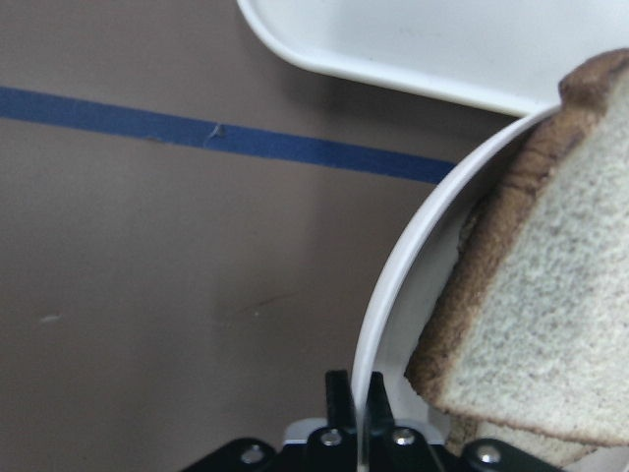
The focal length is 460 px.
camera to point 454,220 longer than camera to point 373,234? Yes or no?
no
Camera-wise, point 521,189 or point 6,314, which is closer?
point 521,189
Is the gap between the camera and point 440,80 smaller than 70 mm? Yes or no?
no
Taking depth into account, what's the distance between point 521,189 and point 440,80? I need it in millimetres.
72 mm
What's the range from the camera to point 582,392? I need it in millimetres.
143 mm
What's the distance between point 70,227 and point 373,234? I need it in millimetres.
115 mm
